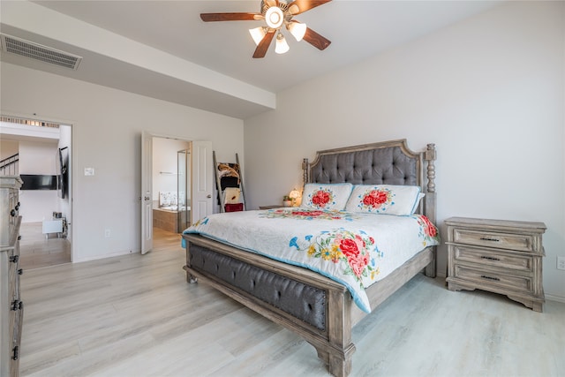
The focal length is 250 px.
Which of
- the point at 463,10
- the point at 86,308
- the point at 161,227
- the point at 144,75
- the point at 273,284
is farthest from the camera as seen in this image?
the point at 161,227

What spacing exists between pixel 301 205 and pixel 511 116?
2499 millimetres

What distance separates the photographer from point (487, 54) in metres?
2.59

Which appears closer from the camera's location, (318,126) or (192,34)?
(192,34)

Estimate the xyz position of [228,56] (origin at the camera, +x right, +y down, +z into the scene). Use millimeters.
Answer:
(-749, -1828, 3424)

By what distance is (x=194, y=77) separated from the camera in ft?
11.9

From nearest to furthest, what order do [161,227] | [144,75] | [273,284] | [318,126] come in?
[273,284] → [144,75] → [318,126] → [161,227]

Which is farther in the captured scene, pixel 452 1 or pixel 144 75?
pixel 144 75

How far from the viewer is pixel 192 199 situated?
4.87 metres

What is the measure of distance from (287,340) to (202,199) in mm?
3677

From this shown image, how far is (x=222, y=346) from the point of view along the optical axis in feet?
5.39

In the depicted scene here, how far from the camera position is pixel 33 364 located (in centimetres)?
149

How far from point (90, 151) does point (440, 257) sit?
4971 mm

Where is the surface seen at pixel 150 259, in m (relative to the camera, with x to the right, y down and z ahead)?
(-1.97, 1.05, 3.70)

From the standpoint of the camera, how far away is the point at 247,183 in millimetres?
5566

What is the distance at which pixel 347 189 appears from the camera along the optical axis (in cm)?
327

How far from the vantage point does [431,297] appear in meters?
2.35

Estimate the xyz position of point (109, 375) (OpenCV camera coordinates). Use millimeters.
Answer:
(-970, 1051, 1394)

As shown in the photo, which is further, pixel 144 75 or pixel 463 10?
pixel 144 75

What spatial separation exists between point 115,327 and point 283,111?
4016mm

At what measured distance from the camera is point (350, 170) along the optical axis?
11.6ft

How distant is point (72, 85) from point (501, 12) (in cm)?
530

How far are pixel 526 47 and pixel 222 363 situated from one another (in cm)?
374
